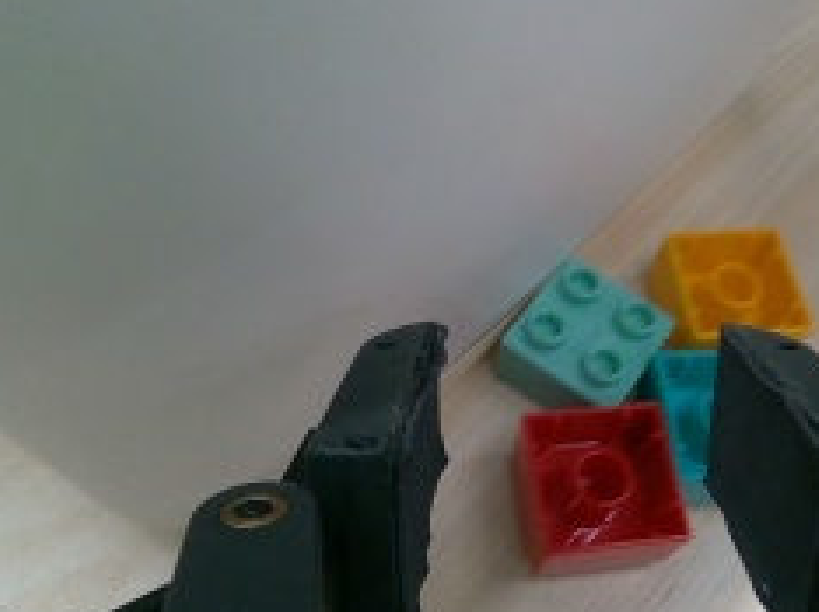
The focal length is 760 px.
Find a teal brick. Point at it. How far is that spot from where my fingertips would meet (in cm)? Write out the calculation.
Where the fingertips would meet: at (578, 400), depth: about 11.4 cm
Teal brick: at (582, 340), depth: about 18.2 cm
Forward = object depth - fingertip depth = 18.2 - 11.4 = 6.8 cm
Right of the fingertips: about 0.7 cm
Down from the fingertips: about -1.0 cm
Total distance = sqrt(forward^2 + right^2 + down^2) = sqrt(6.8^2 + 0.7^2 + (-1.0)^2) = 6.9 cm
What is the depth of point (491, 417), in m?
0.19
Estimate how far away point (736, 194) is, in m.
0.24
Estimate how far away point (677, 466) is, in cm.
16.7
